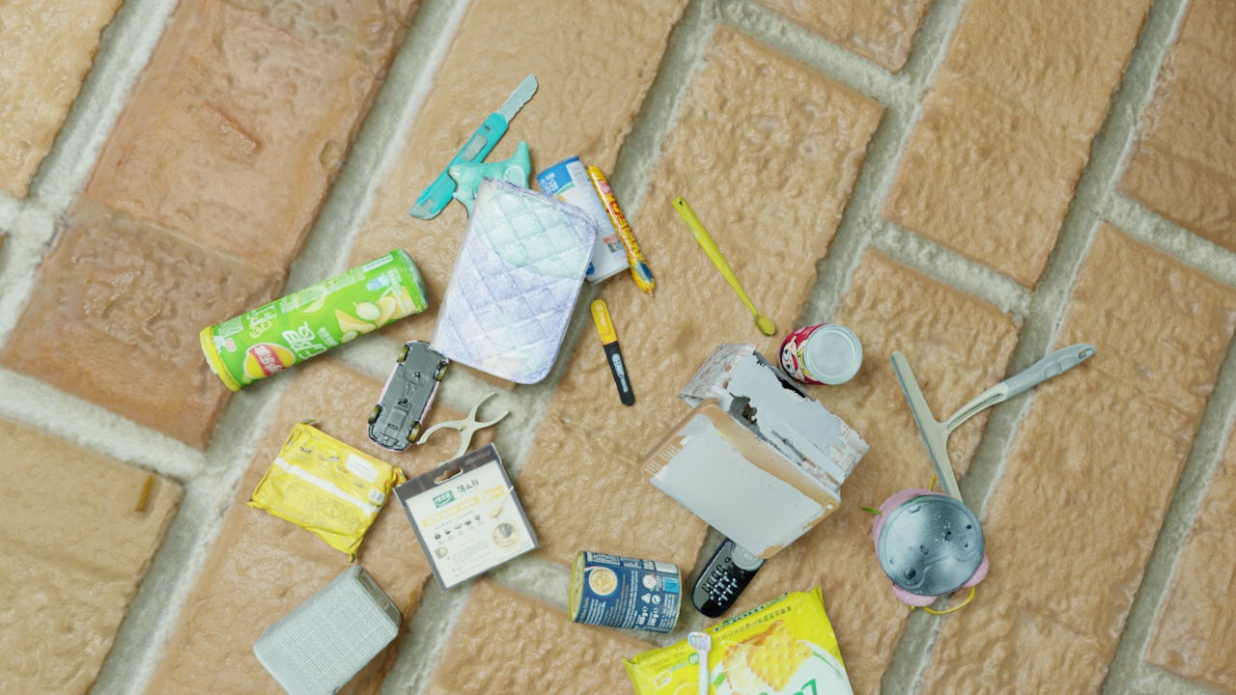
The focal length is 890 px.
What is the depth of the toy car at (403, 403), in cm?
94.1
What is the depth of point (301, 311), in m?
0.874
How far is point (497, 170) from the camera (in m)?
0.944
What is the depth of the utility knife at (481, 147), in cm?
96.7
